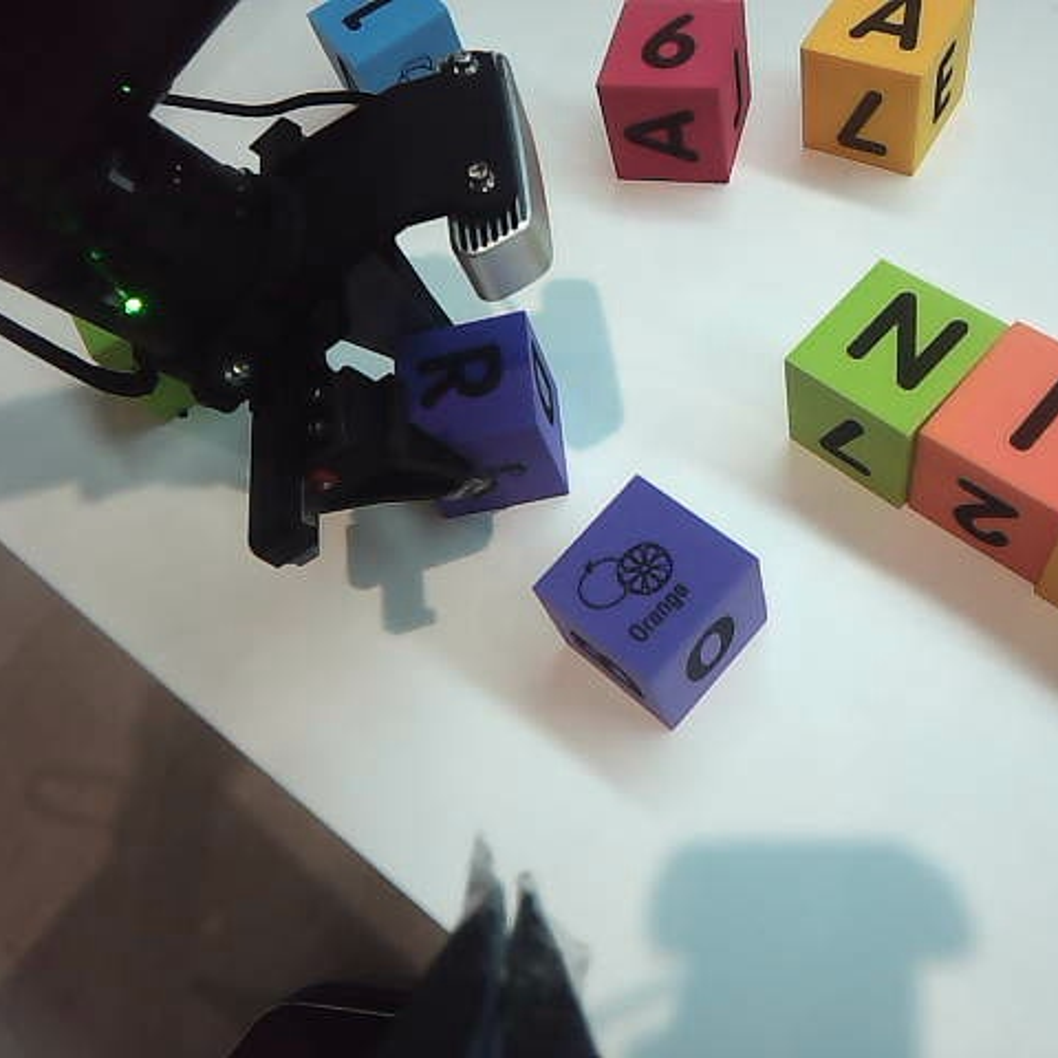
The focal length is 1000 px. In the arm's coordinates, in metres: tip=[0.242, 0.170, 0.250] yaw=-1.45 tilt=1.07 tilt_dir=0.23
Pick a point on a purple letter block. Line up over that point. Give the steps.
Purple letter block: pixel (505, 422)
Spot straight below the gripper: (725, 1038)
Offset right in the image: about -0.062 m
Offset up in the image: about 0.184 m
Image right, in the arm's axes = (cos(yaw), sin(yaw)) = (cos(-1.45), sin(-1.45)) = (0.121, -0.993)
Image up, in the arm's axes = (-sin(yaw), cos(yaw)) = (0.993, 0.121)
Move = offset right * image right + offset up * image up = -0.062 * (0.121, -0.993) + 0.184 * (0.993, 0.121) = (0.175, 0.084) m
Target = tip + move = (0.242, 0.170) + (0.175, 0.084) = (0.417, 0.254) m
Length of the move = sqrt(0.175^2 + 0.084^2) = 0.194 m
Already lined up (within 0.02 m)? 0.194 >= 0.02, so no
